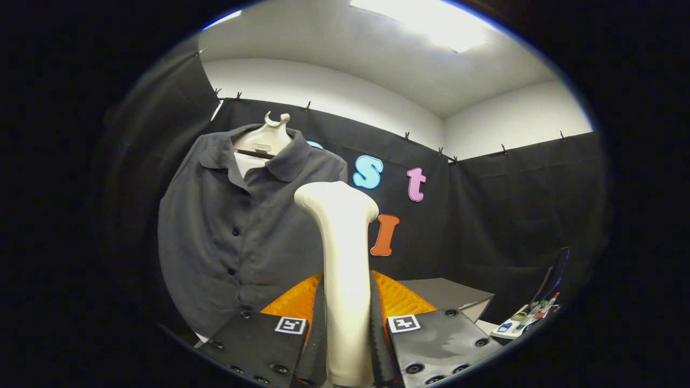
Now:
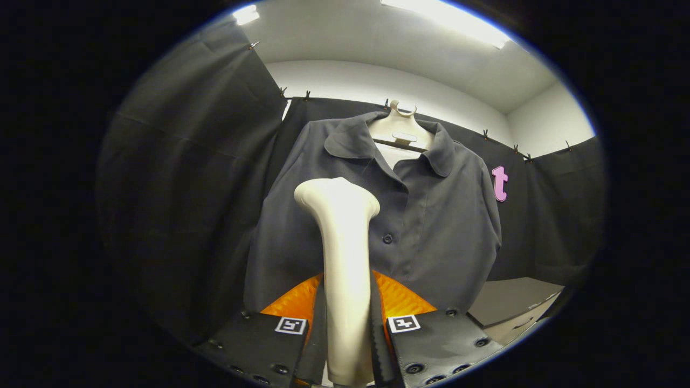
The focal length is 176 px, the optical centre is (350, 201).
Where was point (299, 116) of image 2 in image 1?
[226, 117]
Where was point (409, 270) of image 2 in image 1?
[255, 260]
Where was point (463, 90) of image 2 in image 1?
[401, 94]
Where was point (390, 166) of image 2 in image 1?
[242, 174]
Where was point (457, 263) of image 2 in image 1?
[300, 258]
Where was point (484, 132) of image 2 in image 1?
[405, 135]
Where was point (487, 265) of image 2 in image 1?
hidden
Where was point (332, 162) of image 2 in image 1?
[203, 171]
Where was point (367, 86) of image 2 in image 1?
[301, 87]
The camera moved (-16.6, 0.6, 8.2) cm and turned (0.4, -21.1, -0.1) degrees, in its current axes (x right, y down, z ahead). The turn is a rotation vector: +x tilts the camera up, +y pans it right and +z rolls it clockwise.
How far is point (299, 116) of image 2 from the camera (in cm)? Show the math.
In image 1: (226, 117)
Lens distortion: too large to triangulate
Depth: about 124.0 cm
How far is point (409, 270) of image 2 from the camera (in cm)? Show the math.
In image 1: (255, 260)
Lens distortion: too large to triangulate
Depth: about 25.2 cm
